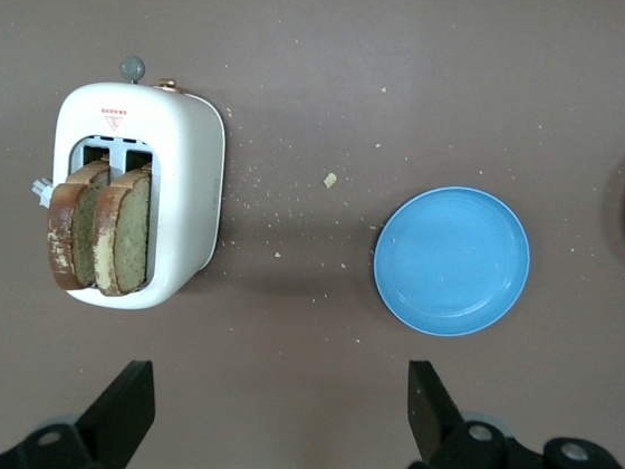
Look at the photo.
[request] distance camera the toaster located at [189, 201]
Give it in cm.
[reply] 43.0 centimeters
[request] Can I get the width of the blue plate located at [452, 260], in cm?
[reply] 19.9 centimeters
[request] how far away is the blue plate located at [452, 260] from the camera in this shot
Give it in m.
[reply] 0.569 meters
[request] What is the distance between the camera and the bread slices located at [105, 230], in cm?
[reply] 34.5 centimeters
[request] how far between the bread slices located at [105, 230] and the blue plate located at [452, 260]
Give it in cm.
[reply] 42.0 centimeters
